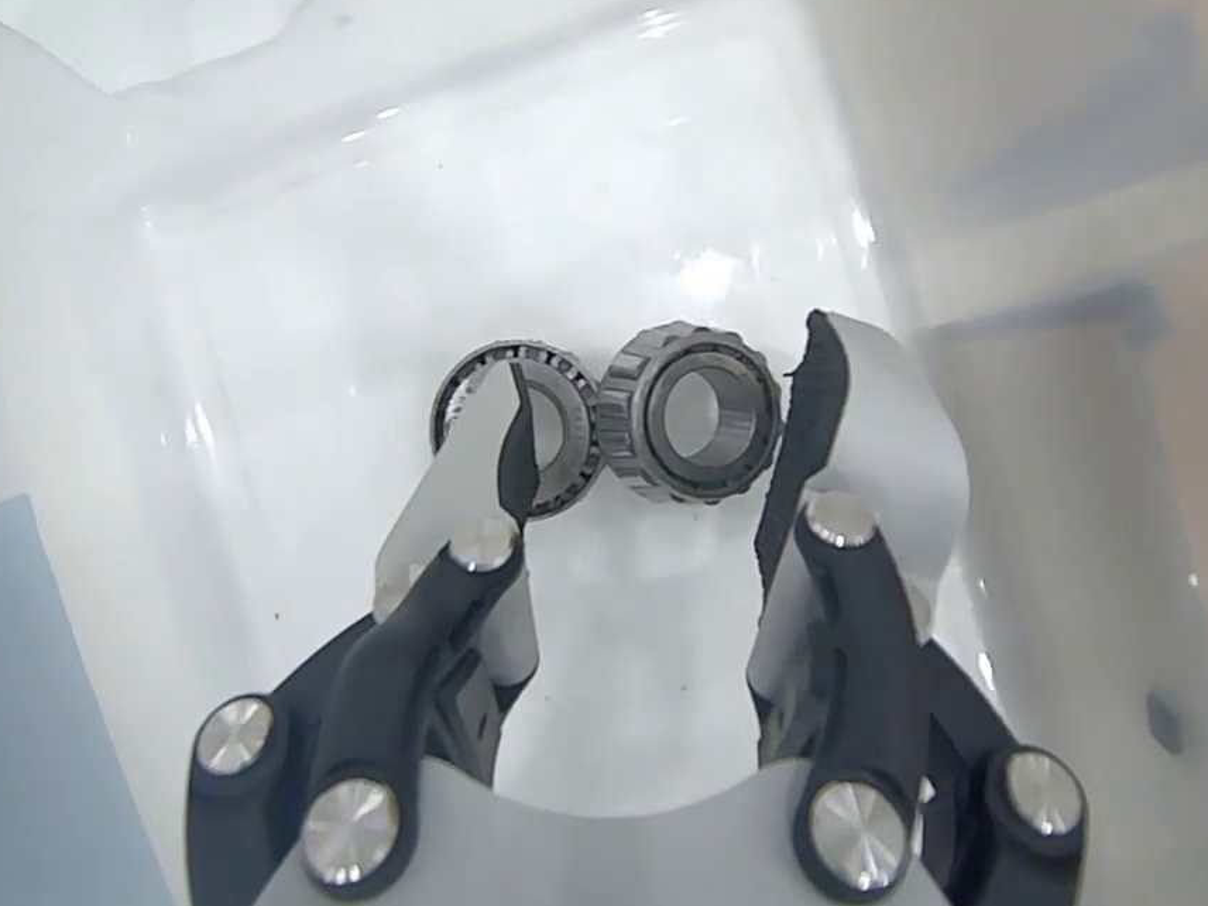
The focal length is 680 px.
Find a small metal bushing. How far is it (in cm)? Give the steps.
Pixel: (641, 383)
Edges: (684, 500), (694, 325)
Span in the image = √((694 − 684)² + (500 − 325)²) = 175 px
Actual span ≈ 3.5 cm
Distance from the camera = focal length × actual span ÷ span in the image = 680 × 3.5 ÷ 175 = 13.6 cm
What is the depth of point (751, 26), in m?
0.150
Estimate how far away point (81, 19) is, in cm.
10.6
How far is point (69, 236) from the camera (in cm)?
16.7
